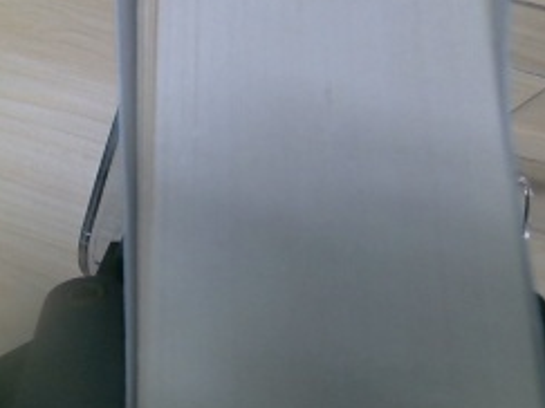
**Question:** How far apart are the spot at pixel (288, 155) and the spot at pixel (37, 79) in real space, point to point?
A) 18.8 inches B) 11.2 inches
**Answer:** B

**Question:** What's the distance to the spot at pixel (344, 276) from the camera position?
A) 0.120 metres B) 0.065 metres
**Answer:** B

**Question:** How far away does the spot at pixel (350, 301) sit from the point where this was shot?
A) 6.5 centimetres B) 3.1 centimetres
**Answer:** A

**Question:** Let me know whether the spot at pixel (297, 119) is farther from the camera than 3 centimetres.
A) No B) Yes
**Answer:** B

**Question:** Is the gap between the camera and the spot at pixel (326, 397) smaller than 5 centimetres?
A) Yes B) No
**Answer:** B

